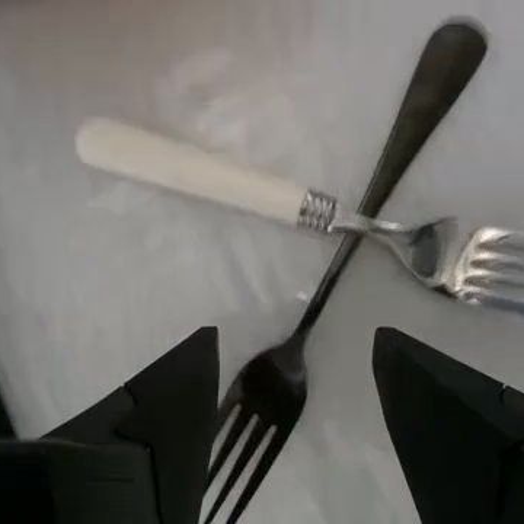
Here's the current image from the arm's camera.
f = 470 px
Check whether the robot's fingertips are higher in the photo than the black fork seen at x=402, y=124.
no
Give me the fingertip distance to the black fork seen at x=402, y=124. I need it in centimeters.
7.8
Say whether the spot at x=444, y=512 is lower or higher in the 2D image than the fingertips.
lower
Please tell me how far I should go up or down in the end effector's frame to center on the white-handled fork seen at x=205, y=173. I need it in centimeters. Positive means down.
-3.2
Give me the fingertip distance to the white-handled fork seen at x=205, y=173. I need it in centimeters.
6.6
